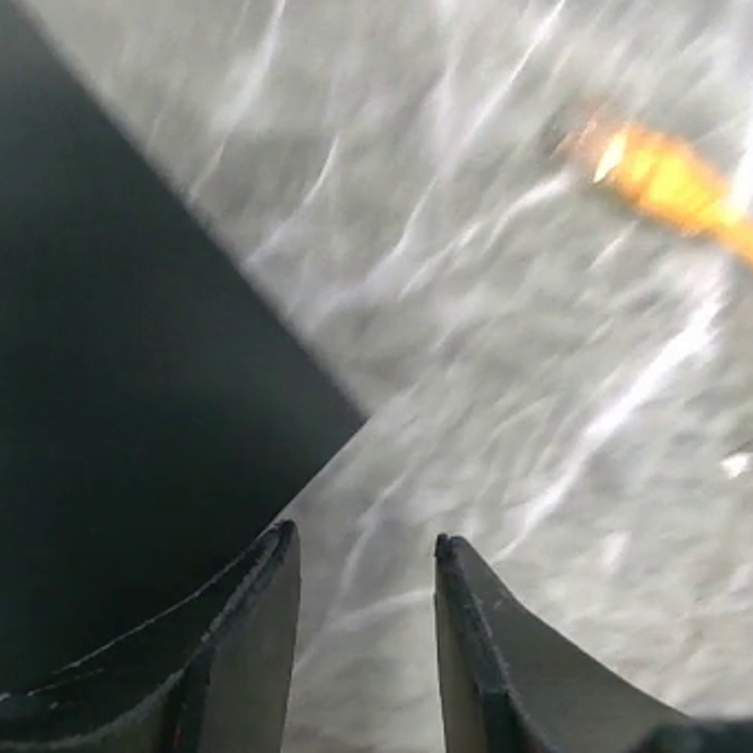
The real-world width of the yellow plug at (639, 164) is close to 1.7 cm.
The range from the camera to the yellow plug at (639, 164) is 18.2 cm.
